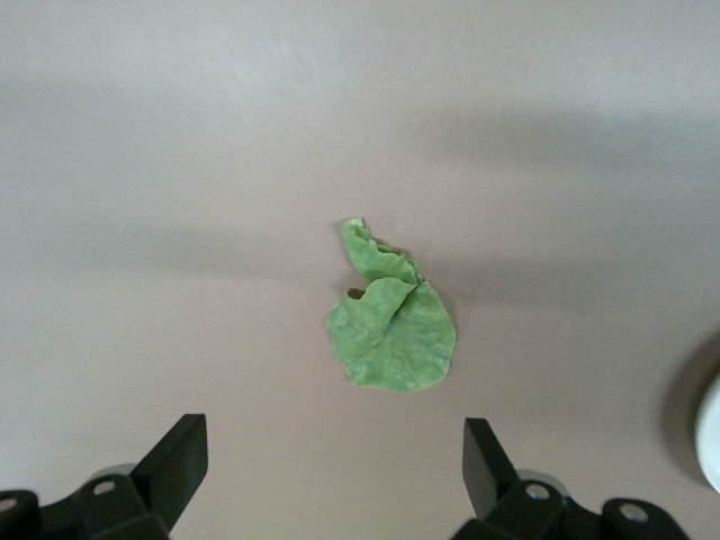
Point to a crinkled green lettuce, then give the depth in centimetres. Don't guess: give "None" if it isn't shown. (x=393, y=339), 35.4 centimeters
